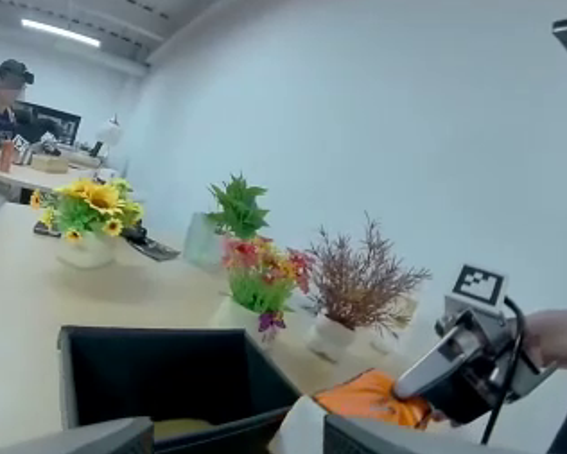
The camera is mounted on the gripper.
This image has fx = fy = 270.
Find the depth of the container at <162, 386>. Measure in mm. 228
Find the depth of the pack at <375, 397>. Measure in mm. 219
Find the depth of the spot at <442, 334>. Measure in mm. 304
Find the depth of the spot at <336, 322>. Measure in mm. 526
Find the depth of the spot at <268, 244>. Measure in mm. 471
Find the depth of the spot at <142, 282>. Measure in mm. 507
